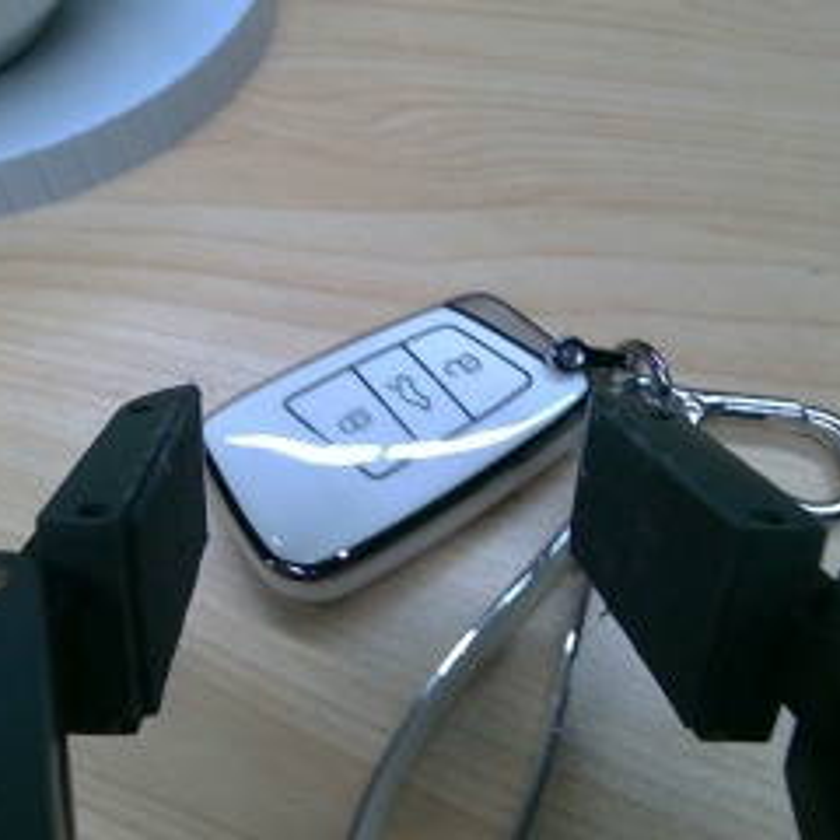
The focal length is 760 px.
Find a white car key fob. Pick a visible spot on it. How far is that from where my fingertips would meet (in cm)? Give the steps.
Where the fingertips would meet: at (387, 463), depth: about 11.2 cm
White car key fob: at (393, 435), depth: about 12.9 cm
Ahead = object depth - fingertip depth = 12.9 - 11.2 = 1.7 cm
Right of the fingertips: about 0.2 cm
Down from the fingertips: about -0.4 cm
Distance = sqrt(ahead^2 + right^2 + down^2) = sqrt(1.7^2 + 0.2^2 + (-0.4)^2) = 1.8 cm
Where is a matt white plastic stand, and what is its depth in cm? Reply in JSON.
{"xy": [134, 64], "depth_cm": 19.6}
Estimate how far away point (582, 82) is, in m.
0.201
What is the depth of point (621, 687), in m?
0.121
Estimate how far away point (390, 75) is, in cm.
20.8
